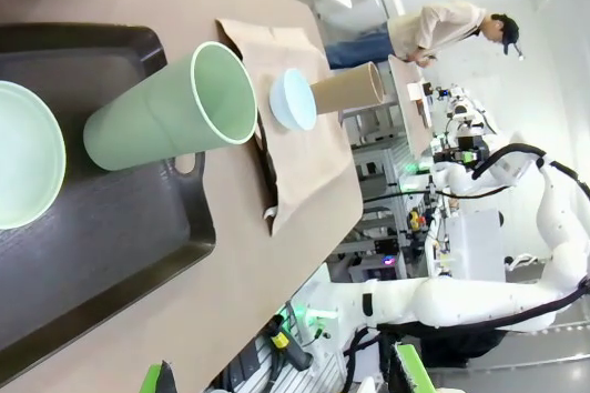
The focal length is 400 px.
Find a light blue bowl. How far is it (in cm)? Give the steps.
Location: (293, 106)
Endpoints: (285, 72), (299, 129)
Apparent span = √((299 - 285)² + (129 - 72)²) = 59 px
Real span ≈ 10.3 cm
Distance = focal length · real span / apparent span = 400 · 10.3 / 59 = 69.8 cm
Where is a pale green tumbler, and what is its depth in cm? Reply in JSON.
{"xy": [196, 106], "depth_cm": 28.3}
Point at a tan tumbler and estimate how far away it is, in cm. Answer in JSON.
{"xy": [357, 87], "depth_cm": 78.7}
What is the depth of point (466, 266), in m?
2.44
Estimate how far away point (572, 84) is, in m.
3.14
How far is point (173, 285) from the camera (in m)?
0.47
